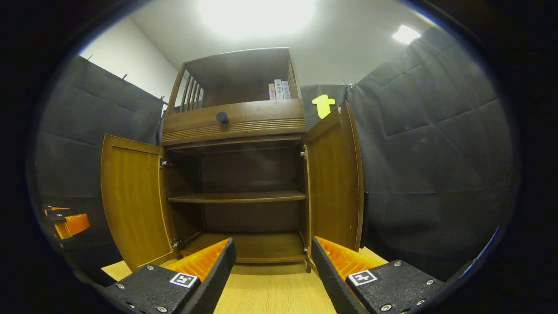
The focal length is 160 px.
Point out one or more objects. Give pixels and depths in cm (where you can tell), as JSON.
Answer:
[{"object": "brown wooden shoe cabinet", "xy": [234, 124], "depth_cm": 51.8}, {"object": "light wooden floor", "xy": [272, 299]}]

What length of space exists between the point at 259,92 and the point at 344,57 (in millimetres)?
1260

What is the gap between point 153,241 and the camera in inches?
13.41

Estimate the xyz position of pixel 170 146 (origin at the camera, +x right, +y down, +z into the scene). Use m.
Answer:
(-0.401, -0.051, 0.496)

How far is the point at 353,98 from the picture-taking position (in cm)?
113.9

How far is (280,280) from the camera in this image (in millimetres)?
428

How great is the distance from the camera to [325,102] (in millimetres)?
1280

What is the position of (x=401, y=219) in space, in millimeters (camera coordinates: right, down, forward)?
(669, 365, 615)

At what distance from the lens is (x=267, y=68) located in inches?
29.69

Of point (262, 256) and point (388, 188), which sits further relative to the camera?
point (388, 188)

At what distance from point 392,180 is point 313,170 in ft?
2.003

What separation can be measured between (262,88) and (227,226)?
0.923m

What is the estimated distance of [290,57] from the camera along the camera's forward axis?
63.7 cm

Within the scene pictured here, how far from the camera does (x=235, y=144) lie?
0.526m

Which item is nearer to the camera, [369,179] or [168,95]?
[369,179]

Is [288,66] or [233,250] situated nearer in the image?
[233,250]

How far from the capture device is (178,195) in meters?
0.554

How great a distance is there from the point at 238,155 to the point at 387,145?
0.858m
